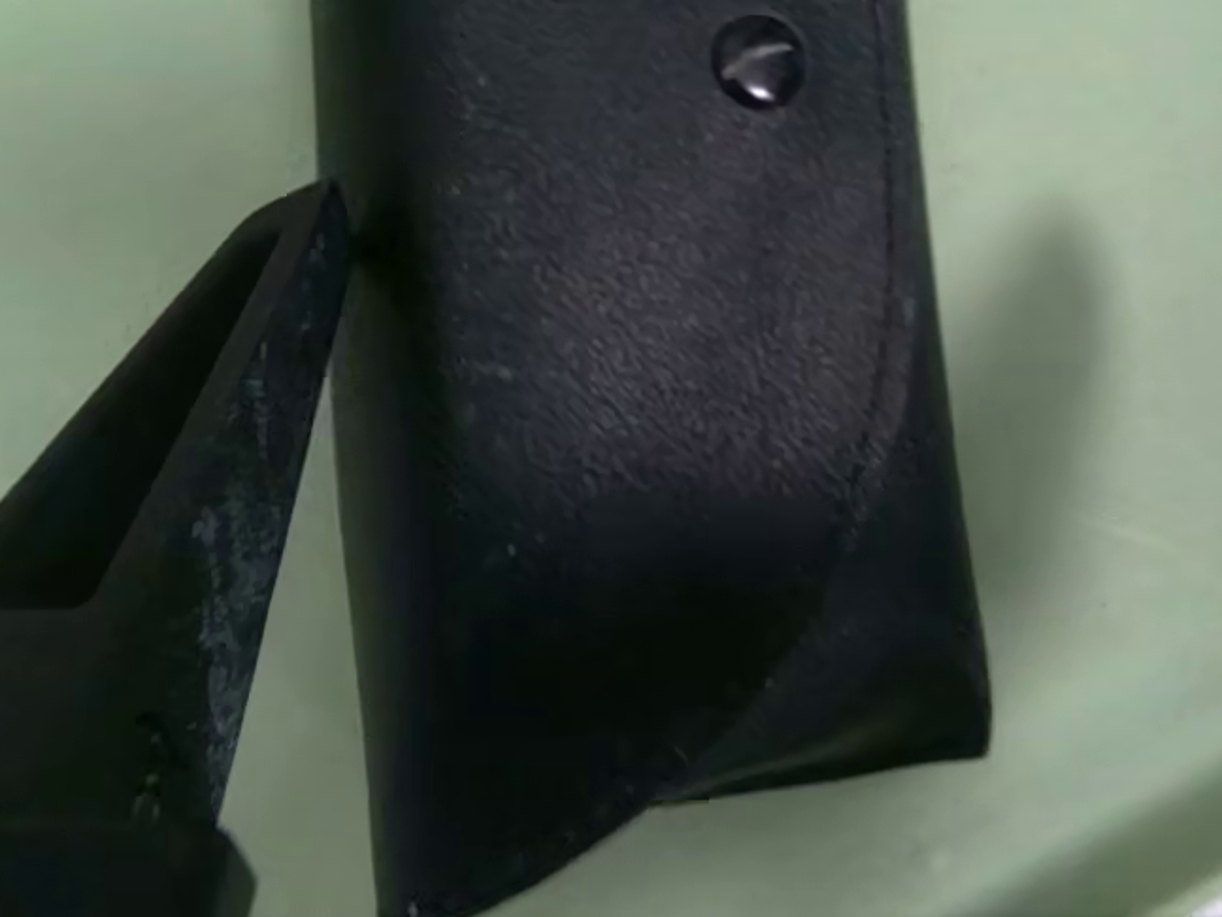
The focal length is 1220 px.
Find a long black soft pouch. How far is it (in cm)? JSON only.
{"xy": [662, 599], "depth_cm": 12.0}
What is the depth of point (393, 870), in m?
0.120
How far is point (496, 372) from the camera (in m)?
0.118
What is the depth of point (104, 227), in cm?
16.3
